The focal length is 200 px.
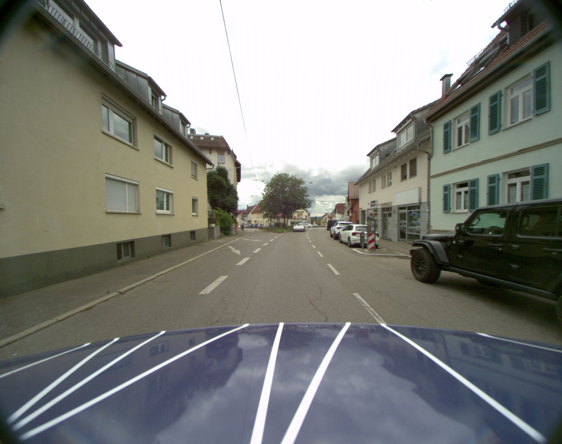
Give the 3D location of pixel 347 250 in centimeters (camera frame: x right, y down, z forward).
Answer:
(390, 157, 1167)

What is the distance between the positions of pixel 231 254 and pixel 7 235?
747cm

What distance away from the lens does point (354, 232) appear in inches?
464

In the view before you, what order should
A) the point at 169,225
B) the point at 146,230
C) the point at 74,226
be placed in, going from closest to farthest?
the point at 74,226
the point at 146,230
the point at 169,225

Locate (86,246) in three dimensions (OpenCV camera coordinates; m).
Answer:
(-6.31, 0.71, 6.37)

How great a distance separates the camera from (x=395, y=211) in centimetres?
1510

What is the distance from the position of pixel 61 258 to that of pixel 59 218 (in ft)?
3.70

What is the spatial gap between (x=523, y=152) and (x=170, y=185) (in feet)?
50.6

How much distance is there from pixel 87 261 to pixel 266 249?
312 inches

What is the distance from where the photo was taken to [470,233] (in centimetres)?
393

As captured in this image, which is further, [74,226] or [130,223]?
[130,223]

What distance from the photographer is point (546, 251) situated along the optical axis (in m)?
2.74

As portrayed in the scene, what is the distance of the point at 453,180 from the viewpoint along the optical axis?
369 inches

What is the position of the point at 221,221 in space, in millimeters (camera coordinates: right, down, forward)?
(-7314, -352, 23826)

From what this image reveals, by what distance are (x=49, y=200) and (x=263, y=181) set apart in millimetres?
34152

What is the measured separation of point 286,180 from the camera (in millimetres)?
36314

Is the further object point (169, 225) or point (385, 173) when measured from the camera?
point (385, 173)

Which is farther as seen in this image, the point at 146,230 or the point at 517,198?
the point at 146,230

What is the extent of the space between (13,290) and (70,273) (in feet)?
4.33

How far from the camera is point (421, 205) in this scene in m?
11.8

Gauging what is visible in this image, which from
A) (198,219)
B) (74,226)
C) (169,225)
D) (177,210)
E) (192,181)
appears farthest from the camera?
(198,219)

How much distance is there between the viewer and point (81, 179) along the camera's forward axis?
6223mm

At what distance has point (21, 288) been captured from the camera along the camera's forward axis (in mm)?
4673
